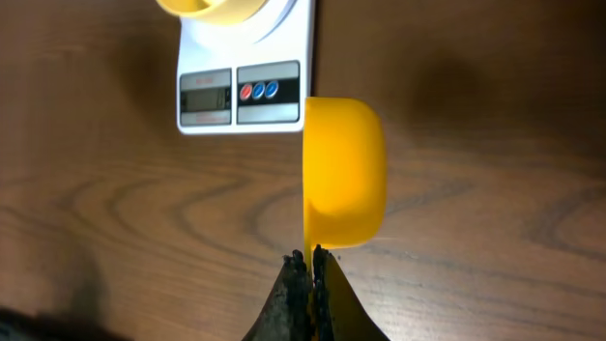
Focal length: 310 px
Input: what is distance of point (224, 313) to the camera
Output: Around 12.2 inches.
Input: Point (582, 20) is how far from the camera?
Output: 8.4 inches from the camera.
Input: What's the camera depth reading for point (417, 168)?
Output: 9.8 inches from the camera.
Input: Depth of point (151, 77) from the viewer?
Output: The camera is 15.1 inches from point (151, 77).
Input: Between point (572, 263) and point (238, 115), which is at greater depth?
Output: The farther one is point (238, 115).
Input: What's the depth to point (439, 272)?
Output: Roughly 9.3 inches.
Input: Length of the straight line joining point (582, 20) and point (417, 168)?
Output: About 5.8 inches.
Input: How much is the distance from point (238, 115) to point (151, 77)?
Output: Looks like 6.2 inches.
